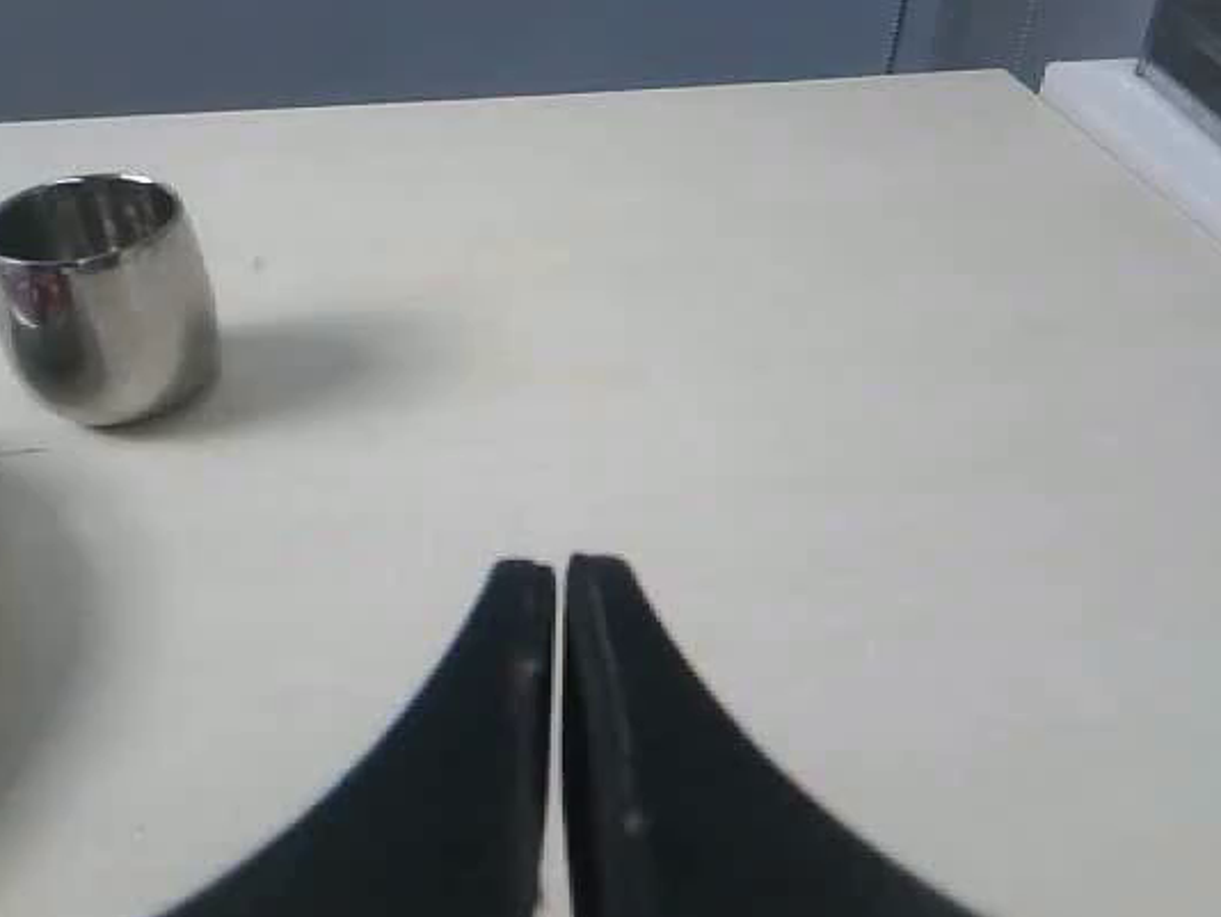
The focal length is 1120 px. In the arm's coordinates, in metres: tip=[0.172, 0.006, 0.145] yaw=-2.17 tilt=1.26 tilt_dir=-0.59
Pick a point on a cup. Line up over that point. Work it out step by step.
Cup: pixel (94, 264)
Going straight down, the gripper lands: below the image
Gap right in the image ≈ -0.155 m
Gap up in the image ≈ 0.232 m
Image right, in the arm's axes = (cos(yaw), sin(yaw)) = (cos(-2.17), sin(-2.17)) = (-0.564, -0.826)
Image up, in the arm's axes = (-sin(yaw), cos(yaw)) = (0.826, -0.564)
Move = gap right × image right + gap up × image up = -0.155 × (-0.564, -0.826) + 0.232 × (0.826, -0.564) = (0.279, -0.003) m
Goal = tip + move = (0.172, 0.006) + (0.279, -0.003) = (0.451, 0.003) m
Distance to move = √(0.279² + (-0.003)²) = 0.279 m
Already lined up (within 0.02 m)? 0.279 ≥ 0.02, so no
